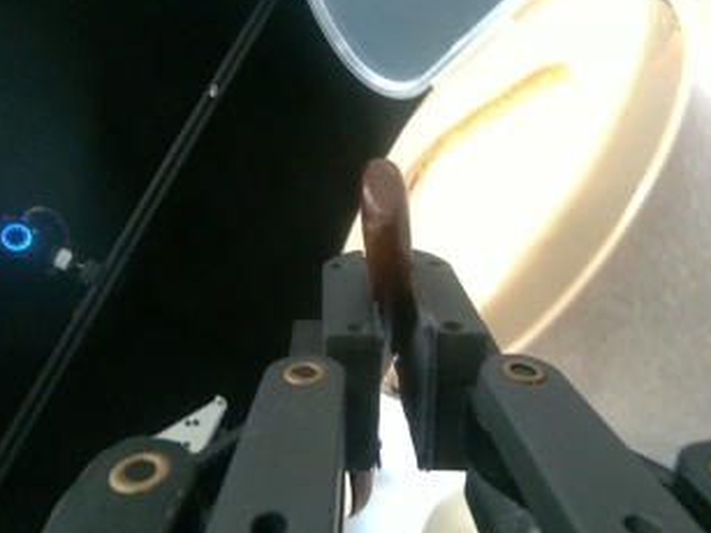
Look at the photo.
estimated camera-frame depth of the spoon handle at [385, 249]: 0.09 m
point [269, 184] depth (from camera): 1.28 m
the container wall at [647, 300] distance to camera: 0.17 m
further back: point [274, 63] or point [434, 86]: point [274, 63]
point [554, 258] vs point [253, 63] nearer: point [554, 258]
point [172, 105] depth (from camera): 1.20 m
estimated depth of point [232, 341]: 1.24 m
